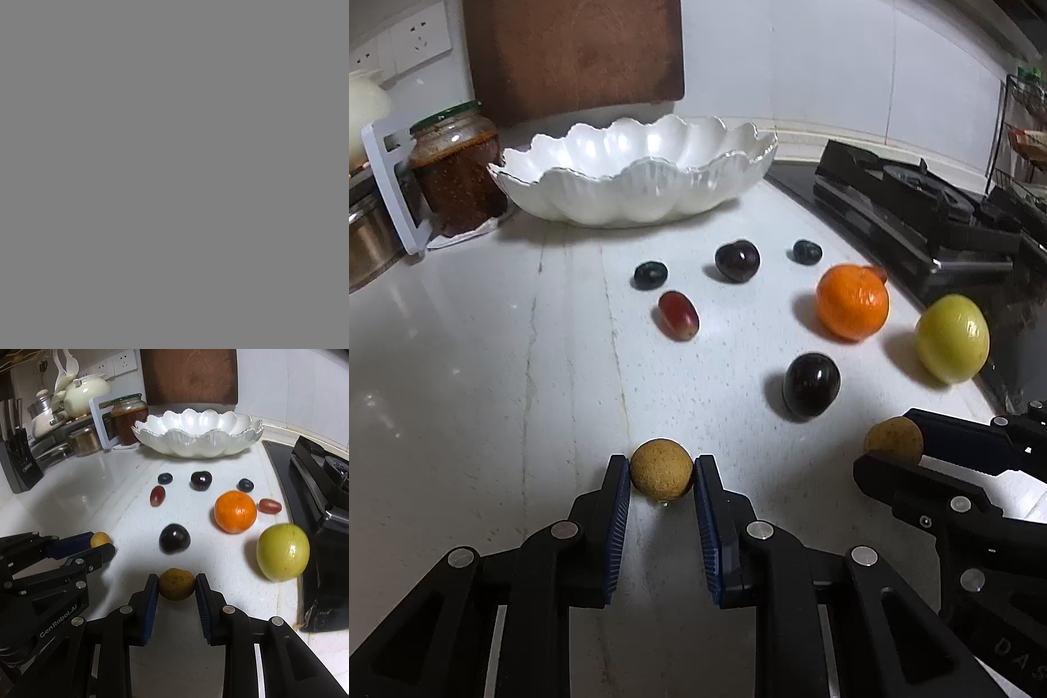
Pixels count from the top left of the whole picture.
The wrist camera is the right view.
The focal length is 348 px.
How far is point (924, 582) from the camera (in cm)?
9.1
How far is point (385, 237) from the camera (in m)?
0.282
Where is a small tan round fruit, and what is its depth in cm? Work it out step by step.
Position in the image: (661, 466)
Edges: (661, 439), (661, 503)
Size in pixels = 503 − 439 = 64 px
True size ≈ 2.2 cm
Depth = focal length × true size ÷ size in pixels = 348 × 2.2 ÷ 64 = 12.0 cm
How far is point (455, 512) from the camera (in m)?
0.126
